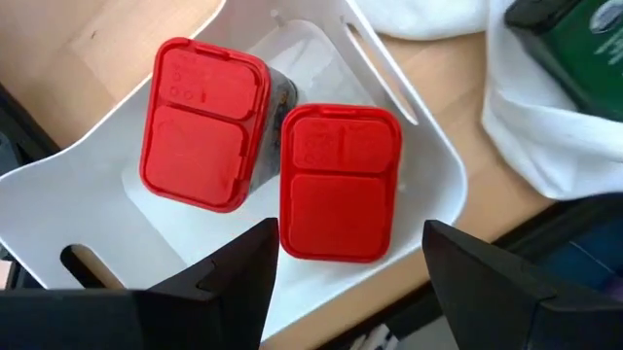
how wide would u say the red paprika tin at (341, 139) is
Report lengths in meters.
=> About 0.047 m.
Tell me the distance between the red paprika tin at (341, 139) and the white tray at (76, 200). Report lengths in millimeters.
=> About 178 mm.
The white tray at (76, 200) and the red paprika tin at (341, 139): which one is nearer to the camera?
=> The red paprika tin.
